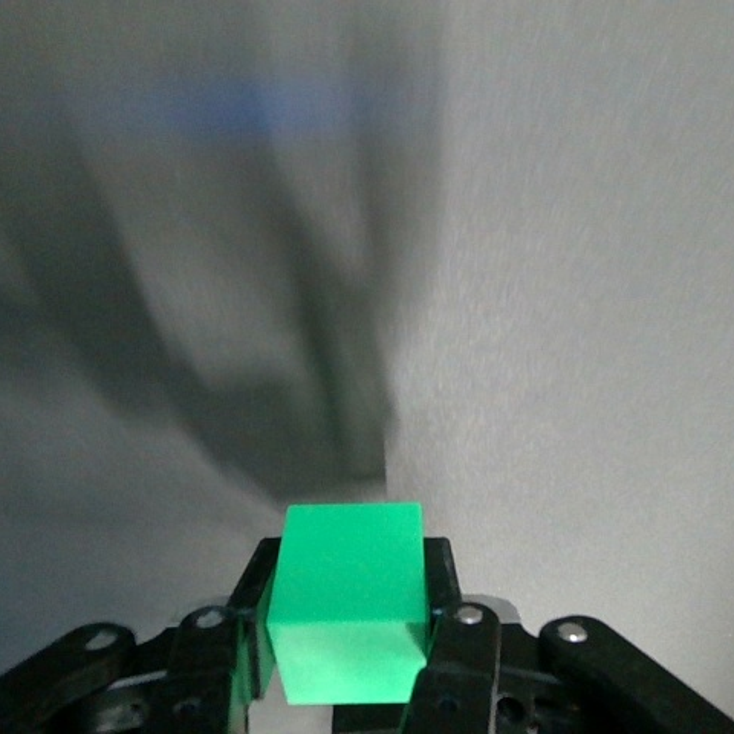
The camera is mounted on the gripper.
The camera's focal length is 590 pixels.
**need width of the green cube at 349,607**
3.4 centimetres

